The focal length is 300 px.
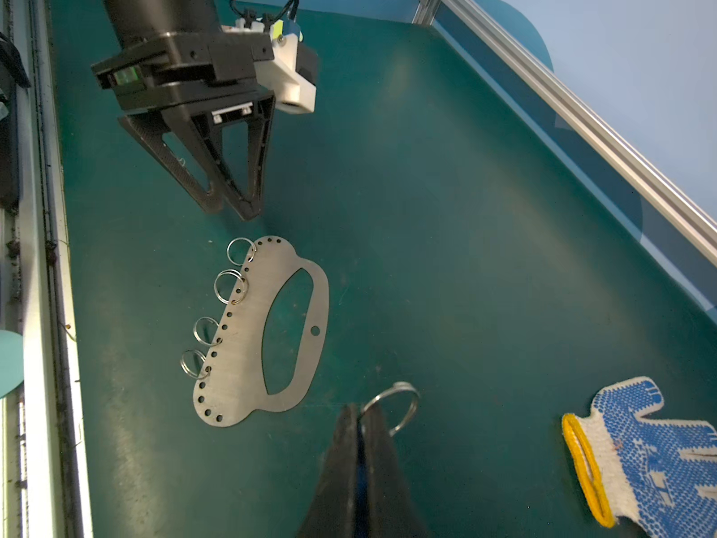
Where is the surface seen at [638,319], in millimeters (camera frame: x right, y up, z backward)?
(367, -61, -403)

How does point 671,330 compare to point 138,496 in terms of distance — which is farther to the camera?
point 671,330

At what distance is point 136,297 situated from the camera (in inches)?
9.11

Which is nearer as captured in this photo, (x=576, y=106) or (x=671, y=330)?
(x=671, y=330)

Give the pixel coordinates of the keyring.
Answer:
[207,331]

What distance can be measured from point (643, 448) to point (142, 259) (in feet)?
1.573

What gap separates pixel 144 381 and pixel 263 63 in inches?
8.46

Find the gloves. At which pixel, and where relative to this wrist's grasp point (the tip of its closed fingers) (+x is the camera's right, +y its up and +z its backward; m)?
[650, 447], offset (0.281, -0.117, -0.206)

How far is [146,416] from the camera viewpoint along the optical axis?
0.201 meters

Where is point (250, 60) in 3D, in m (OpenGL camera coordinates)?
(-0.062, 0.111, -0.164)

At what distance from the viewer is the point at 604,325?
378 millimetres

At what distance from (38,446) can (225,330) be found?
4.37 inches

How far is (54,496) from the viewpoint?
17.5 centimetres

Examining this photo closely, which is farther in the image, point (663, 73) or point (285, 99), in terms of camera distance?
point (663, 73)

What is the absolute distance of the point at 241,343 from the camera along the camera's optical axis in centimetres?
23.9

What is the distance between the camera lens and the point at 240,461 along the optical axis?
0.206 metres

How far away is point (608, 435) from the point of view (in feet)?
0.965

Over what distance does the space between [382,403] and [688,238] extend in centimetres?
49.6

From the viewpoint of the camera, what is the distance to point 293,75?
206mm
